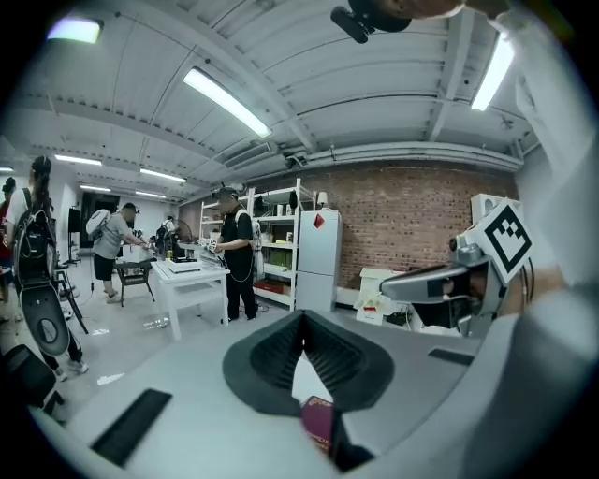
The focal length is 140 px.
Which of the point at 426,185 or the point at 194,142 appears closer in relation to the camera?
the point at 426,185

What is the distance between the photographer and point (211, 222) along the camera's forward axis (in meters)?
3.05

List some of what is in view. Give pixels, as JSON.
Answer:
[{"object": "maroon booklet", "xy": [317, 422]}]

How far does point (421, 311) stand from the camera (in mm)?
133

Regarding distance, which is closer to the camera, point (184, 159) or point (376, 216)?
point (376, 216)

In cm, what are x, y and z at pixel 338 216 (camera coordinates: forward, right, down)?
(176.1, 49.4, -29.5)

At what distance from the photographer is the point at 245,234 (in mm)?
1400

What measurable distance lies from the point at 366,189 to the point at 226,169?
3.49 metres

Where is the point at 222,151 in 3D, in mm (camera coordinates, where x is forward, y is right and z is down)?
(2291, -1515, -1734)

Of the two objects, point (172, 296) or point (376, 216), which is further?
point (376, 216)

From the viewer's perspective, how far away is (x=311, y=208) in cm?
256.3

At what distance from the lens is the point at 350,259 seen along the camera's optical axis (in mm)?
2254

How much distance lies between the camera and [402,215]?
1877 mm

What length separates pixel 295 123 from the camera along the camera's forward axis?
1.64 m

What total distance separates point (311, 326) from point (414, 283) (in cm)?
12.8

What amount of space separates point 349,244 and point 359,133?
1883 mm

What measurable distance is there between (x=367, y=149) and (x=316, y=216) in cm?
128.2

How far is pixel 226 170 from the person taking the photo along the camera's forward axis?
133.63 inches
